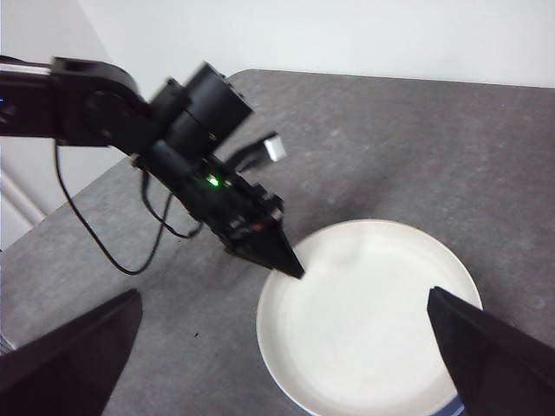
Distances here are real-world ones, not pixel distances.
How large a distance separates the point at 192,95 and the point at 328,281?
0.255 meters

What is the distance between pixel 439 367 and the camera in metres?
0.360

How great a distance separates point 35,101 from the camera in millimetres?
290

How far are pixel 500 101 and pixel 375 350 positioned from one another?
49.2 cm

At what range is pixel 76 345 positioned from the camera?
0.090 metres

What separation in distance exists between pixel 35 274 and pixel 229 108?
54.1cm

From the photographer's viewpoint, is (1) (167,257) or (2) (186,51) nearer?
(1) (167,257)

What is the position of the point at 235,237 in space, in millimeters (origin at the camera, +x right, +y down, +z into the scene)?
(-47, 29, 375)

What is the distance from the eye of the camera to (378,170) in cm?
61.7

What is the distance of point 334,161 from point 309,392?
0.386 metres

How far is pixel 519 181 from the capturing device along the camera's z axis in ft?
1.709

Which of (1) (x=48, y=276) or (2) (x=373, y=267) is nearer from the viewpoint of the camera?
(2) (x=373, y=267)

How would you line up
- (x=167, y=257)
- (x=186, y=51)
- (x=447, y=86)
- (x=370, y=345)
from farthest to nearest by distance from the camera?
(x=186, y=51) > (x=447, y=86) > (x=167, y=257) > (x=370, y=345)

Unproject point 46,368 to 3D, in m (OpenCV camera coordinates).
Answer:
(-0.049, 0.033, 0.081)

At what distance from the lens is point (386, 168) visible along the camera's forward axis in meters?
0.613

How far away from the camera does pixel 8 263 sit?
709 mm

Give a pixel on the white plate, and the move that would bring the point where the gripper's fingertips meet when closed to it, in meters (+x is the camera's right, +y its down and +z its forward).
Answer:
(368, 321), offset (0.088, 0.091, 0.288)

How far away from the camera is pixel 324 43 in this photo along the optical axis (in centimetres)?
85.4
